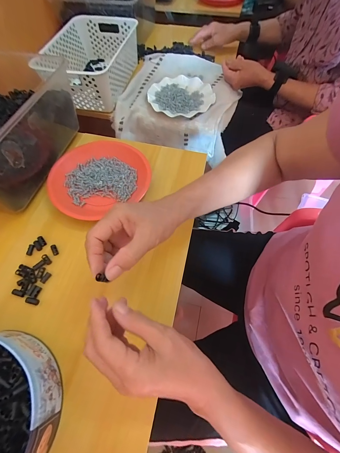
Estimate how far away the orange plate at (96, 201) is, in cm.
43.5
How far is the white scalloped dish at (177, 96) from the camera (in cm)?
61.0
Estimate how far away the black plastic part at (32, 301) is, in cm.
33.2
